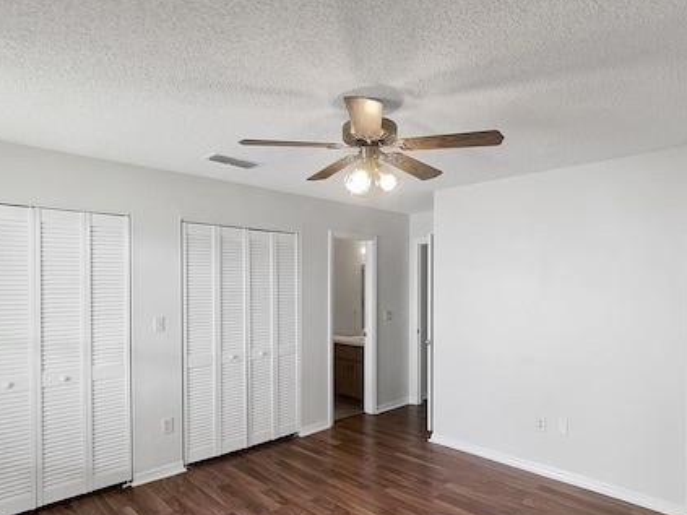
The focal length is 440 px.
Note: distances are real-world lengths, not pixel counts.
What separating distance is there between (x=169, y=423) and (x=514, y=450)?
9.46 feet

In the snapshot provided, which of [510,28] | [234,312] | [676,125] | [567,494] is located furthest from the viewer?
[234,312]

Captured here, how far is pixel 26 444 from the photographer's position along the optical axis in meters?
2.82

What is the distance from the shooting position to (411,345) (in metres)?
5.58

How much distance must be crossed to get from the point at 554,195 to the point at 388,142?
1.97 metres

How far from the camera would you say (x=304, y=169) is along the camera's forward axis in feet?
11.5

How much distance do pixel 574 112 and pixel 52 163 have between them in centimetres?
325

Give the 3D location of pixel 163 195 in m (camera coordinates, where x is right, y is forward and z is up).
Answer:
(-1.42, 3.58, 0.47)

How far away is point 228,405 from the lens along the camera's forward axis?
3.84m

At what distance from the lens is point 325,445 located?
406 cm

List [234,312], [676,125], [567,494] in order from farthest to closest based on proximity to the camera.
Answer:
[234,312], [567,494], [676,125]

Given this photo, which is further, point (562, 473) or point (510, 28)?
point (562, 473)

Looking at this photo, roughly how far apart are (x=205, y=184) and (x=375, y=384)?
2919mm

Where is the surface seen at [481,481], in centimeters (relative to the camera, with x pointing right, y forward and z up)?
(108, 325, -176)

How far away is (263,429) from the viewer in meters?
4.07

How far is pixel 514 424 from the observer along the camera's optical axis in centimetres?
360

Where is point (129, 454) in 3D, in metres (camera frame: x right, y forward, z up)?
(-1.64, 3.25, -1.51)

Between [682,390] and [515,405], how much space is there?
119 centimetres

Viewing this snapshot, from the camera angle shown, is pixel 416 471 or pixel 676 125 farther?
pixel 416 471

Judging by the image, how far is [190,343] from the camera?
3.65 meters

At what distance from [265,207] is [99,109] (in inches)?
74.6

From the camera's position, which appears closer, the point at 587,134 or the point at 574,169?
the point at 587,134

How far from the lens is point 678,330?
9.26 feet
